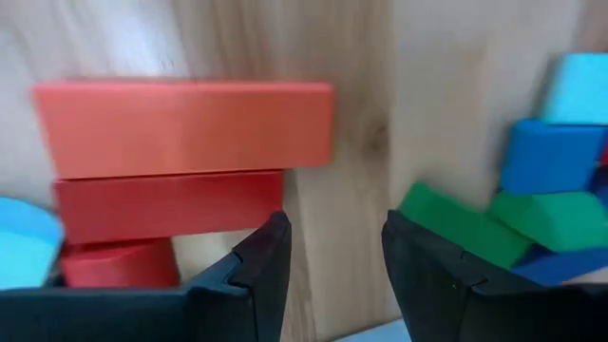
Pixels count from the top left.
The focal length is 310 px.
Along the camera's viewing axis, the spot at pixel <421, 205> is 14 centimeters out.
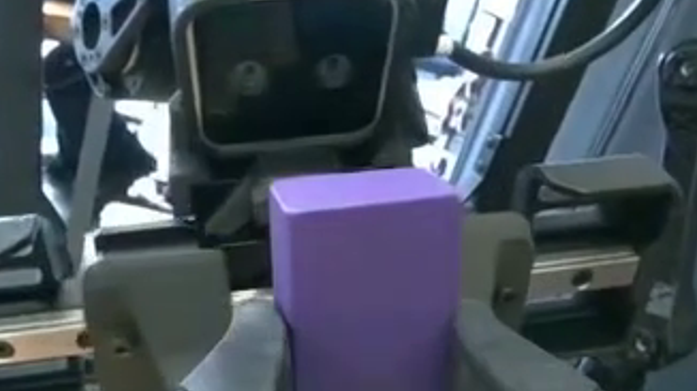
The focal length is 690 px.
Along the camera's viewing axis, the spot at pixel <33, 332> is 16 centimeters out.
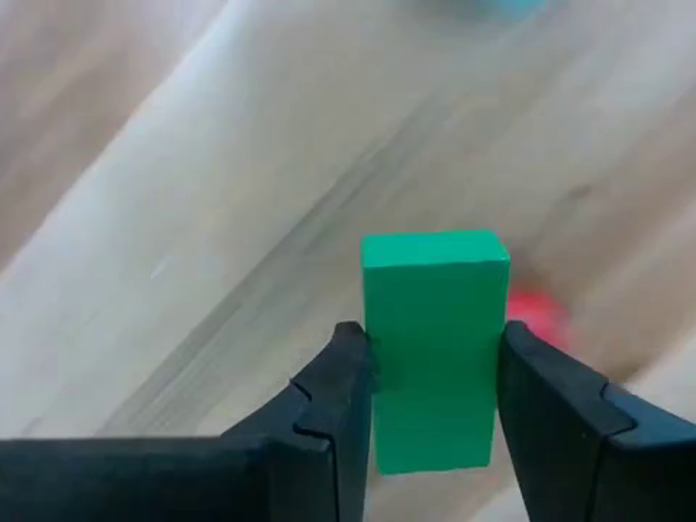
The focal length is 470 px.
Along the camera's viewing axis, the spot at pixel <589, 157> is 12 centimeters out.
